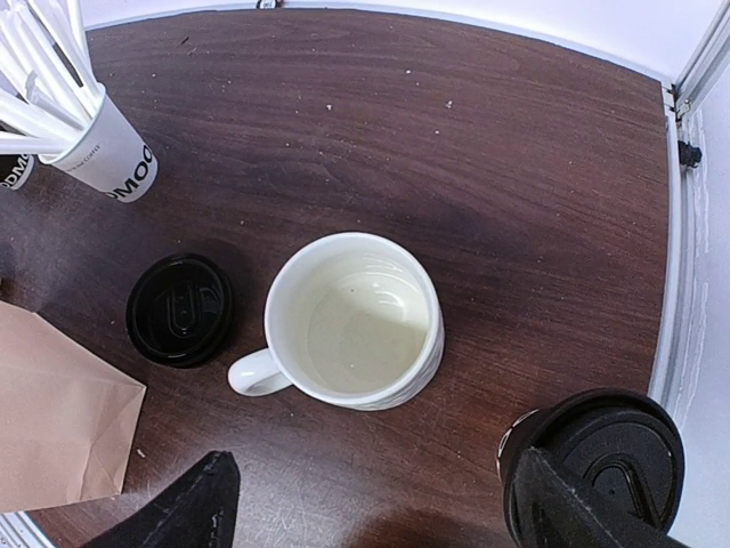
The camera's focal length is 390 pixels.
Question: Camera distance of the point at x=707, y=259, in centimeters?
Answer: Roughly 27.1 cm

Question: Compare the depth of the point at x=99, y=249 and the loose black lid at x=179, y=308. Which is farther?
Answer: The point at x=99, y=249

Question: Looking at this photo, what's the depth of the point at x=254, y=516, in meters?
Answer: Roughly 0.243 m

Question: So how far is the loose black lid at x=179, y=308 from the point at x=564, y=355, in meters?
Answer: Roughly 0.291 m

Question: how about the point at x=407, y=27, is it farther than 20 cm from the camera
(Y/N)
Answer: Y

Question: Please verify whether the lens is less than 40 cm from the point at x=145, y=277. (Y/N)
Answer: Y

